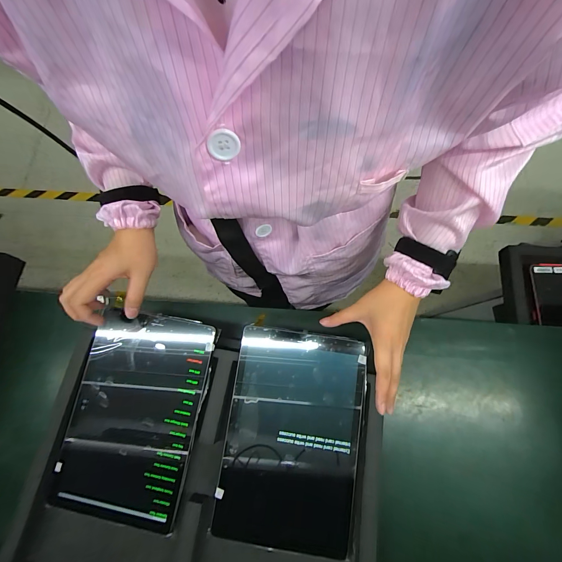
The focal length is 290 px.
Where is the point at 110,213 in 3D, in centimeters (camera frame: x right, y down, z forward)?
(-21.1, -8.4, 36.8)

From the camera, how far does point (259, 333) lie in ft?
1.30

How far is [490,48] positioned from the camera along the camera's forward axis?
130 mm

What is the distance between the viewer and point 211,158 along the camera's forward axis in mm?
182

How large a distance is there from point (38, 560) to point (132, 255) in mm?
378

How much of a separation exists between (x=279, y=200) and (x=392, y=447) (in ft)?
1.31

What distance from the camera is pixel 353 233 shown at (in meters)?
0.37

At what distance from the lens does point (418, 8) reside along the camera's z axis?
118mm

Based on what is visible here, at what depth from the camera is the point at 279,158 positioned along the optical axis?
180 mm

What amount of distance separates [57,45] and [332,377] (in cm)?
38.4

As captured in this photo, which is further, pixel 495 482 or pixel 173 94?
pixel 495 482

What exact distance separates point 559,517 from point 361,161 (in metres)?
0.58

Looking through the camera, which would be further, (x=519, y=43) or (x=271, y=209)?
(x=271, y=209)

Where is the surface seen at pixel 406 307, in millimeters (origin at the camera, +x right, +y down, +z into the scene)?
(156, 32, 354)

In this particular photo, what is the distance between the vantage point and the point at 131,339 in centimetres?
40.9

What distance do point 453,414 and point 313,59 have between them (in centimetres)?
48.7

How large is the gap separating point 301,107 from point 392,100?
48 mm

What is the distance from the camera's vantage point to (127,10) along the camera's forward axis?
0.13m

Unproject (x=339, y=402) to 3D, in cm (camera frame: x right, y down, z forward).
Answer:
(7.6, 15.6, 37.4)

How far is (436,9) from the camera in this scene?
0.12 m

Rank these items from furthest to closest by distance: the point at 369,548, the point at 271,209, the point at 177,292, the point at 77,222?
the point at 77,222 > the point at 177,292 > the point at 369,548 > the point at 271,209

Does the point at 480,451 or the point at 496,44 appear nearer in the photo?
the point at 496,44

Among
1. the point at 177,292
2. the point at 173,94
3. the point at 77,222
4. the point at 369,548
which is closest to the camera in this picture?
the point at 173,94
